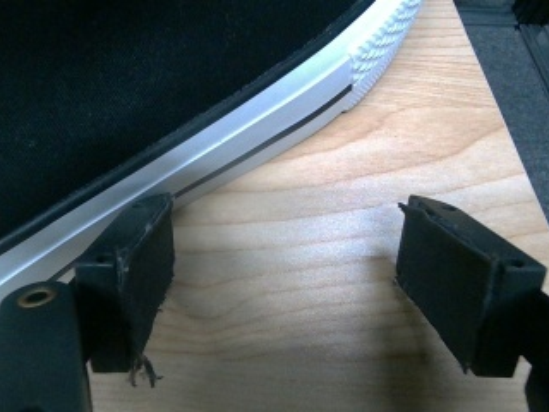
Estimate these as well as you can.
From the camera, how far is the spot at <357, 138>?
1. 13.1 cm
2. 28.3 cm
1
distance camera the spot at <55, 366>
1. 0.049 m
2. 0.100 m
1
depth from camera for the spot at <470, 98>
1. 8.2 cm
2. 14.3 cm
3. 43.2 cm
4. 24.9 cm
2
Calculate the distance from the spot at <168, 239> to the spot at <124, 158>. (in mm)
24 mm
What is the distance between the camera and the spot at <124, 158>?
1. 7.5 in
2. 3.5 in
2
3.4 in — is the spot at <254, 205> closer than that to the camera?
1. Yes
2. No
2
